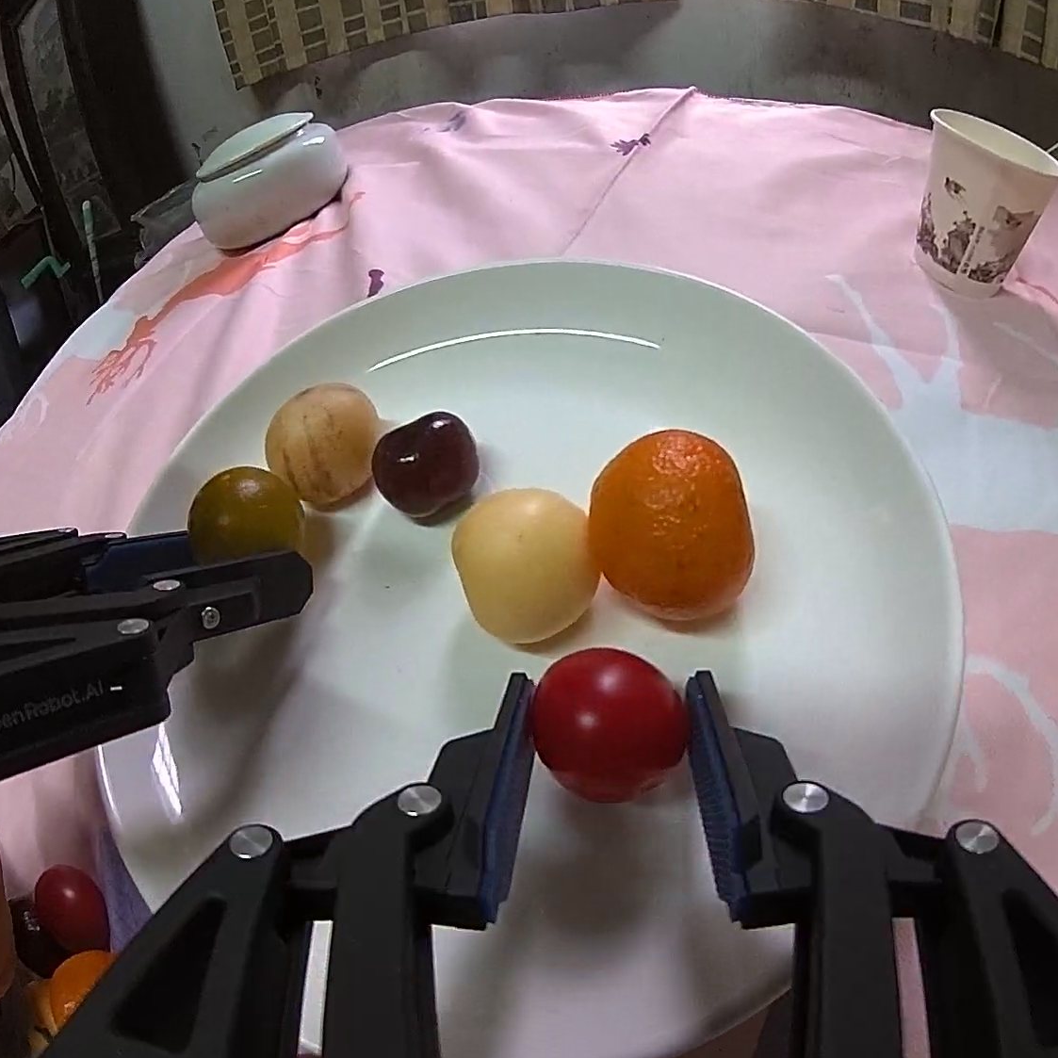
### Is the paper cup a place that the white oval plate seen at [613, 959] reaches by moving closer to the camera or farther from the camera?
a: closer
b: farther
b

### If the white oval plate seen at [613, 959] stays put, which way does the dark purple round fruit seen at [425, 466] go to reach it, right or left?
a: left
b: right
b

### To place the white oval plate seen at [613, 959] at the paper cup, which direction across the image would it travel, left or right?
a: right
b: left
a

### Pretend the robot grabs the small red tomato seen at [609, 717] and brings it to the dark purple round fruit seen at [425, 466]. Does the gripper carry it left or right in the frame?
a: right
b: left
b

### Looking at this image, is the small red tomato seen at [609, 717] too wide for a gripper whose fingers open to 70 mm?
a: Yes
b: No
b

### In the wrist camera image, which vertical direction is the dark purple round fruit seen at [425, 466] from the white oval plate seen at [613, 959]? Choose down or up.
a: up
b: down
a

### Does sliding the small red tomato seen at [609, 717] across to the paper cup bring it closer to the camera or take it farther from the camera?
a: closer
b: farther
b

### Which way in the image, up or down, should the robot move the paper cup to put it at the white oval plate seen at [613, 959]?
a: down
b: up
a

